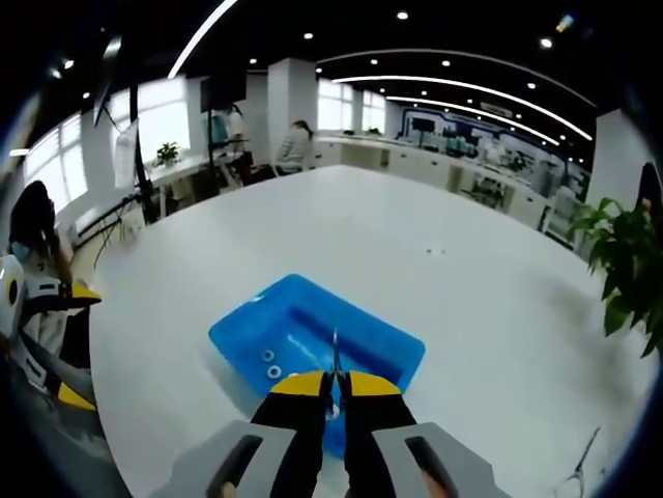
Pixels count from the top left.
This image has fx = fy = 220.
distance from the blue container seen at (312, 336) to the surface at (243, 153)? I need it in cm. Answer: Approximately 233.1 cm.
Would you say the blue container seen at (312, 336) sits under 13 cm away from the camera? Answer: No
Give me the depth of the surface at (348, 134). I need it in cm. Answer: About 517.3 cm from the camera.
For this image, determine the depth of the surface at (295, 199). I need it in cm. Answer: I'd estimate 60.6 cm.
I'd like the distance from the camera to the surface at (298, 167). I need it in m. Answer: Roughly 2.018 m.
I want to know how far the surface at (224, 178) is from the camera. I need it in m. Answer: 1.951 m, roughly.
